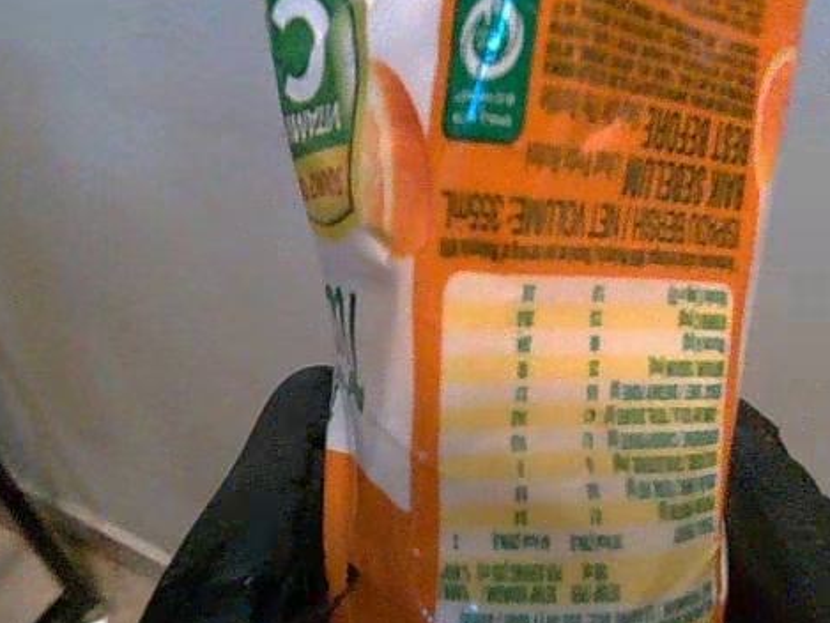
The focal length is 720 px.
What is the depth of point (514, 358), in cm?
5.7
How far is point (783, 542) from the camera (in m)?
0.063
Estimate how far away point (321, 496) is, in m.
0.068
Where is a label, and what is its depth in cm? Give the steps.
Pixel: (583, 393)
Opposite edges: (443, 477), (719, 488)
Apparent size = √((719 − 443)² + (488 − 477)²) = 276 px
True size ≈ 2.4 cm
Depth = focal length × true size ÷ apparent size = 720 × 2.4 ÷ 276 = 6.3 cm
